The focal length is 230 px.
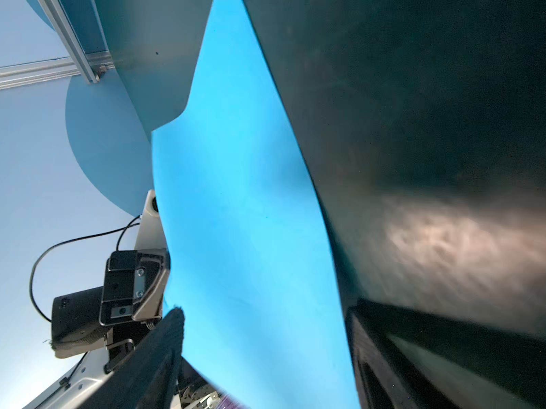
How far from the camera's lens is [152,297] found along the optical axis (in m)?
0.22

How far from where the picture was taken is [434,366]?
71 millimetres

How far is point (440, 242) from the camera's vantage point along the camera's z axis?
53 mm

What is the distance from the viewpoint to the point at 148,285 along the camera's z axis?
0.732 ft

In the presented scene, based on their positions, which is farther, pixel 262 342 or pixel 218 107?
pixel 262 342

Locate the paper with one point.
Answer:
(244, 212)

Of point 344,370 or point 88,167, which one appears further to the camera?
point 88,167

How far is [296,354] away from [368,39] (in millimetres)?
135

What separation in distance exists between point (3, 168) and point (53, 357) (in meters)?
0.49

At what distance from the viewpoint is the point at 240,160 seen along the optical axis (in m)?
0.12

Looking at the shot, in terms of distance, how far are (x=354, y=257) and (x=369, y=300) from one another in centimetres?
1.6

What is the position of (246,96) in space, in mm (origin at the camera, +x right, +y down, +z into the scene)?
(-11, -43, 94)

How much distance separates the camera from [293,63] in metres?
0.07

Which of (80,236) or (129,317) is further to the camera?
(80,236)

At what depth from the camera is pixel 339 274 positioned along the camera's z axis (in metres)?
0.09

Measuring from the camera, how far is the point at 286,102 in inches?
2.98

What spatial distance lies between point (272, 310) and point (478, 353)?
9.4 cm

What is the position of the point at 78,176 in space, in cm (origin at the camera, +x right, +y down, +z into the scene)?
(-56.4, -7.7, 63.6)
